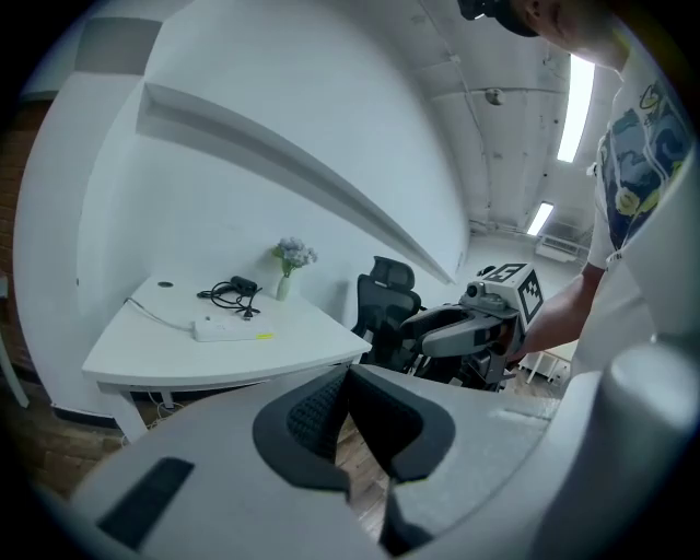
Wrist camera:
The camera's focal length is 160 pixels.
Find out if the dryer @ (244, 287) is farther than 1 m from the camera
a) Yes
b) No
b
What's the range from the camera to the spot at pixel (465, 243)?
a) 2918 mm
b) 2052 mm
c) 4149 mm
c
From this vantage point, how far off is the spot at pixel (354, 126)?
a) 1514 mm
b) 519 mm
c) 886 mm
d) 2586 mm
c
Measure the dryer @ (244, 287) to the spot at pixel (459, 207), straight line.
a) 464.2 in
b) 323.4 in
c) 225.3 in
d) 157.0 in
d
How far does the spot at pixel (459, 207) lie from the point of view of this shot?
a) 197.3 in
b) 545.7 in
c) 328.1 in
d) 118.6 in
d
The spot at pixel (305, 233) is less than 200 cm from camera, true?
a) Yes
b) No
a
